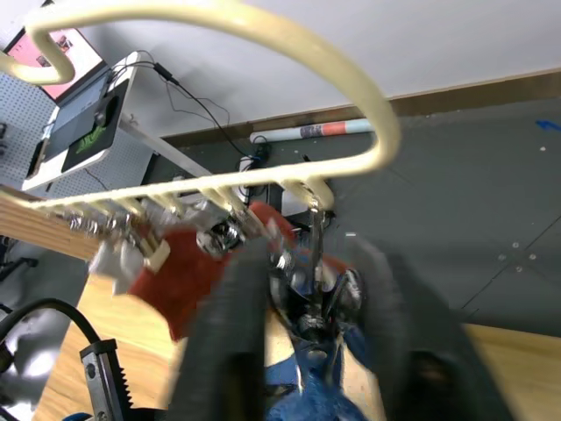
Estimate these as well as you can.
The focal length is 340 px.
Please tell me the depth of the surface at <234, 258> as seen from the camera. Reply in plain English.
In camera coordinates, the surface at <234, 258> has a depth of 8.8 cm.
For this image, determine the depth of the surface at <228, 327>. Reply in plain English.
From where the picture was taken, the surface at <228, 327> is about 6.9 cm away.
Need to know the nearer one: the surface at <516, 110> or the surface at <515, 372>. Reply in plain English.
Between the surface at <516, 110> and the surface at <515, 372>, the one that comes first in depth is the surface at <515, 372>.
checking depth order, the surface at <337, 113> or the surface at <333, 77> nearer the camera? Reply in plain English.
Between the surface at <337, 113> and the surface at <333, 77>, the one closer to the camera is the surface at <333, 77>.
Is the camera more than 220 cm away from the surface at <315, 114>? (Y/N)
N.
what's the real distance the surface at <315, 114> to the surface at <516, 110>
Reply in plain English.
The real-world distance between the surface at <315, 114> and the surface at <516, 110> is approximately 62.8 cm.
